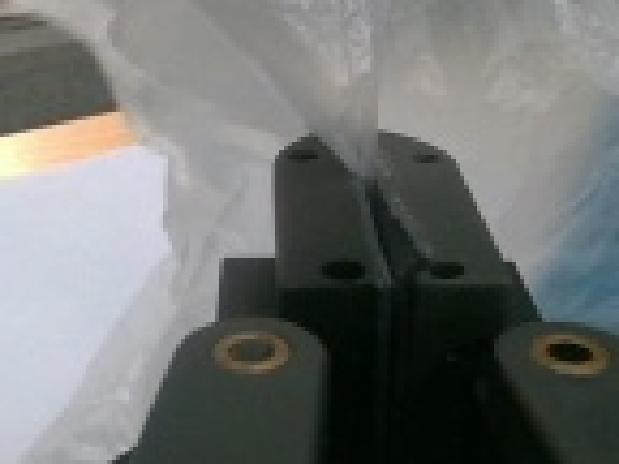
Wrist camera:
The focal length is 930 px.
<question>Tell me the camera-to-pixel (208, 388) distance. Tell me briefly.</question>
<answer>Pixel (208, 388) sits 7.2 centimeters from the camera.</answer>
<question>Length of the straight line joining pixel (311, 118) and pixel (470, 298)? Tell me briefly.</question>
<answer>The actual distance between pixel (311, 118) and pixel (470, 298) is close to 4.6 centimeters.</answer>
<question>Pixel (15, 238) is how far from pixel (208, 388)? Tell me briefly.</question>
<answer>From pixel (208, 388) to pixel (15, 238) it is 42.4 centimeters.</answer>
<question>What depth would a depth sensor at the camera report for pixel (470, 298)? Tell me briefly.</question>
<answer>From the lens, pixel (470, 298) is about 8.5 centimeters away.</answer>
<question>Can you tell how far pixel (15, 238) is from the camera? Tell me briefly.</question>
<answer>In this image, the depth of pixel (15, 238) is roughly 47.1 centimeters.</answer>
